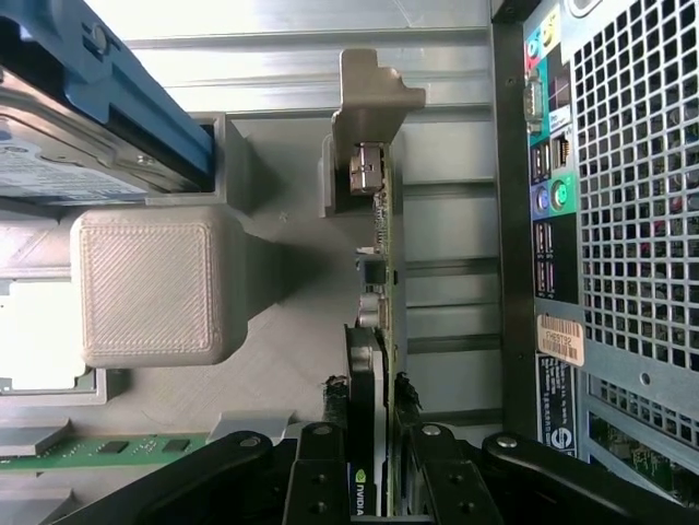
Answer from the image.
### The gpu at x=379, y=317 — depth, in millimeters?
approx. 152 mm

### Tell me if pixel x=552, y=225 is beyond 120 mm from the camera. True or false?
true

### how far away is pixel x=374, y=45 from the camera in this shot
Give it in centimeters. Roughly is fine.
approx. 22 cm

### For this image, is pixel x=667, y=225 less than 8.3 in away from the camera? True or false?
true

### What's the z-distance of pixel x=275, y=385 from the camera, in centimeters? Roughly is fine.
approx. 22 cm

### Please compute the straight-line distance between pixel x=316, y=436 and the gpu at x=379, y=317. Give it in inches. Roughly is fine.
approx. 2 in

